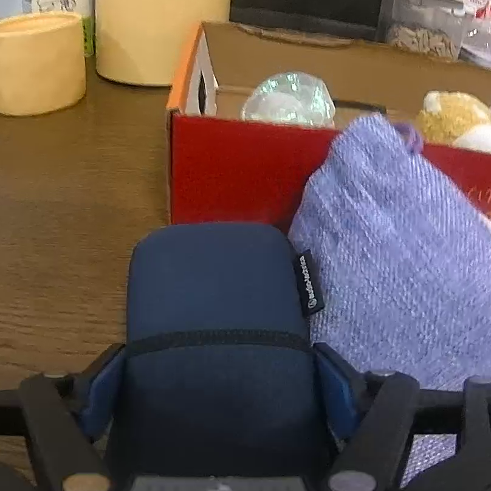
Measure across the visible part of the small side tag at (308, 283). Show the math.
Physical size ≈ 2.5 cm
Edges: (302, 253), (314, 313)
Size in the image = √((314 - 302)² + (313 - 253)²) = 61 px
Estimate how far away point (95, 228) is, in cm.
24.7
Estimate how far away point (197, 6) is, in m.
0.387
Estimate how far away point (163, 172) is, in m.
0.299
